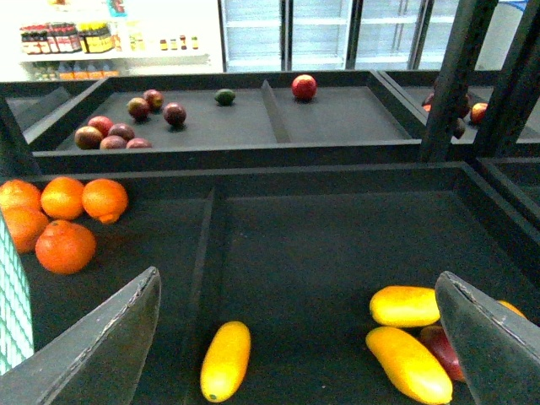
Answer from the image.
I'm about to grab the red apple. How wide is it? Roughly is fine. Answer: ~0.1 meters.
what depth is the red apple at
Roughly is fine. Answer: ~1.4 meters.
What's the distance from my viewpoint to the small dark green avocado? Roughly is fine. Answer: ~1.3 meters.
